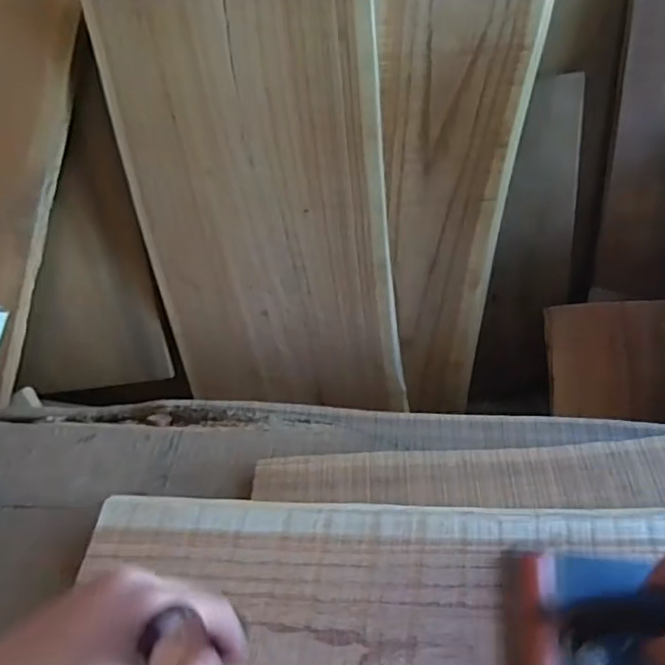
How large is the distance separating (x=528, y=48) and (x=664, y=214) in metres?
0.285

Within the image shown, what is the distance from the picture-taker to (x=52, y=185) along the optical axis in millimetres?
668

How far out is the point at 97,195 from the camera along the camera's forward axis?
68.5 cm

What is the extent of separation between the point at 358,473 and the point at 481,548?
11.9cm

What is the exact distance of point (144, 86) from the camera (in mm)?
616

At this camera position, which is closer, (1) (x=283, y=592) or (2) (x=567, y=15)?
(1) (x=283, y=592)

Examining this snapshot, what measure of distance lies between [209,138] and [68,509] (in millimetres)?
397

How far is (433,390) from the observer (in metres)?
0.751

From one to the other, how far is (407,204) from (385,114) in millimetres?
104

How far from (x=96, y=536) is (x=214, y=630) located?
17.7cm

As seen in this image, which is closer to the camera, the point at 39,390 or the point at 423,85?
the point at 423,85

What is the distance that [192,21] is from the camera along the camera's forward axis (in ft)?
1.915

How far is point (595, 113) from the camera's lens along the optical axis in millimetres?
672

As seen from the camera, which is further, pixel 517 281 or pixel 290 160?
pixel 517 281

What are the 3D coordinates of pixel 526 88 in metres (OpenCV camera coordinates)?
(0.225, -0.278, 0.613)

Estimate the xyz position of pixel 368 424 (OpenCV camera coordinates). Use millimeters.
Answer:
(37, 88, 514)

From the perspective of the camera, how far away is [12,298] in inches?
26.54

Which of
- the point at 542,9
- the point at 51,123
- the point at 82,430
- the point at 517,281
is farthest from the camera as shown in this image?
the point at 517,281

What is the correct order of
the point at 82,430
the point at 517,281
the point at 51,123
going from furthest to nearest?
the point at 517,281, the point at 51,123, the point at 82,430

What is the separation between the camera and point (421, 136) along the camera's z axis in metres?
0.638

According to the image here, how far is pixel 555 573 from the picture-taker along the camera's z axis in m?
0.371

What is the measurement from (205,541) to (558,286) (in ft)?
1.842

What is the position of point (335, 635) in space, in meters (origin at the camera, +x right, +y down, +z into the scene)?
(0.004, 0.208, 0.367)
